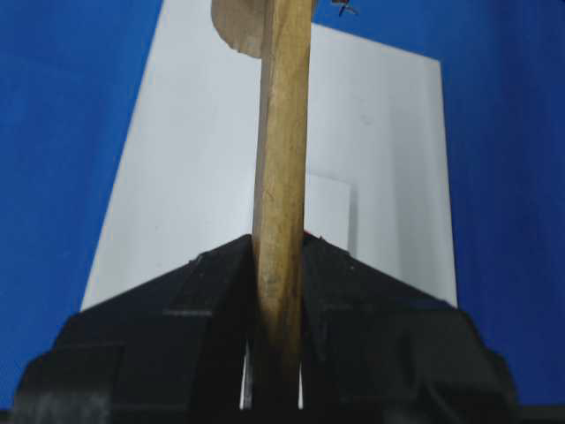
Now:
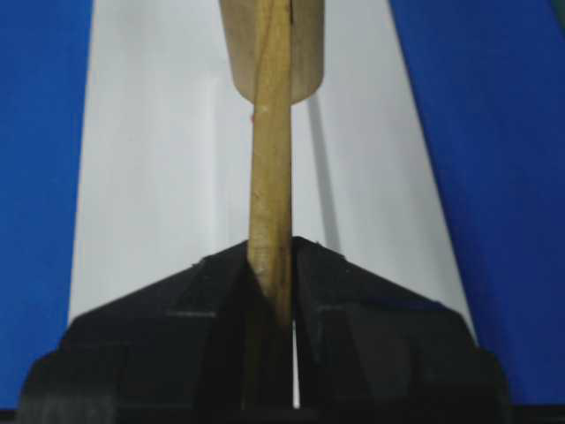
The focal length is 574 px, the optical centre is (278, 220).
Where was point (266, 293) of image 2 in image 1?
moved
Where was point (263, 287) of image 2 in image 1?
moved
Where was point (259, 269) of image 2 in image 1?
moved
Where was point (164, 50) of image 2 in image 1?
[210, 112]
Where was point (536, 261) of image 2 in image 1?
out of view
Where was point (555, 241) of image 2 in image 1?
out of view
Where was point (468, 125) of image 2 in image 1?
[505, 272]
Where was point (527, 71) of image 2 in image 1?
out of view
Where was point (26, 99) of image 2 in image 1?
[53, 141]
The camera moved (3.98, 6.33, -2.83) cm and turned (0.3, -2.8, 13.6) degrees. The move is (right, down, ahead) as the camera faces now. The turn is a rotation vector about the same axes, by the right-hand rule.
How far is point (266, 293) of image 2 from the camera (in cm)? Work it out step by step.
In image 1: it moved, so can't triangulate
Depth by eye ≈ 12.2 cm
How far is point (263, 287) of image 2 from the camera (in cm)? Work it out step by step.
In image 1: it moved, so can't triangulate
Depth by eye ≈ 12.2 cm
